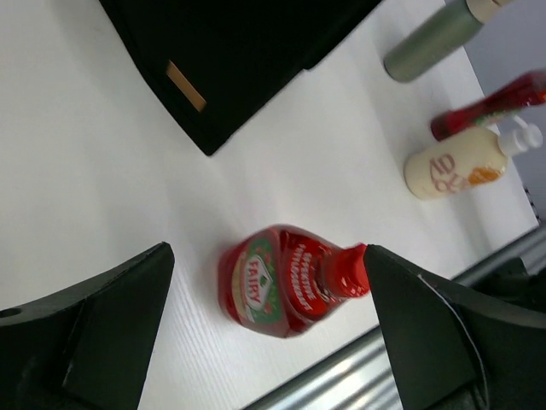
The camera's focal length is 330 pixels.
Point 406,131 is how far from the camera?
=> 54.1 centimetres
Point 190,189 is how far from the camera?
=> 35.8 centimetres
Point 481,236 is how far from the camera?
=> 56.5 centimetres
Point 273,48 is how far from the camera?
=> 24.3 centimetres
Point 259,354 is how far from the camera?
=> 34.9 centimetres
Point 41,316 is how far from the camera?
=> 6.7 centimetres
